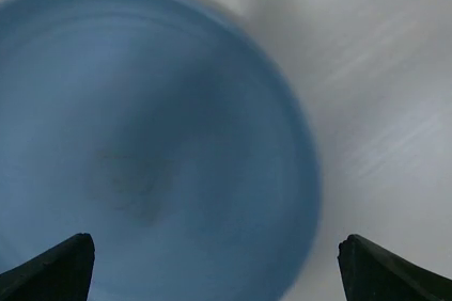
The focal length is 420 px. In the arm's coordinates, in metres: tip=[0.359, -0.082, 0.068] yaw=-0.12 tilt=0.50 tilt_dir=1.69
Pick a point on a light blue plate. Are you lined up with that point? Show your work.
Light blue plate: at (104, 107)
Going straight down, the gripper lands at: (234, 170)
Gap right in the image ≈ -0.066 m
Gap up in the image ≈ 0.032 m
Image right, in the arm's axes = (cos(yaw), sin(yaw)) = (cos(-0.12), sin(-0.12)) = (0.993, -0.120)
Image up, in the arm's axes = (-sin(yaw), cos(yaw)) = (0.120, 0.993)
Move = gap right * image right + gap up * image up = -0.066 * (0.993, -0.120) + 0.032 * (0.120, 0.993) = (-0.062, 0.040) m
Target = tip + move = (0.359, -0.082) + (-0.062, 0.040) = (0.297, -0.042) m
Length of the move = sqrt((-0.062)^2 + 0.040^2) = 0.074 m
Lined up (within 0.02 m)? 0.074 >= 0.02, so no
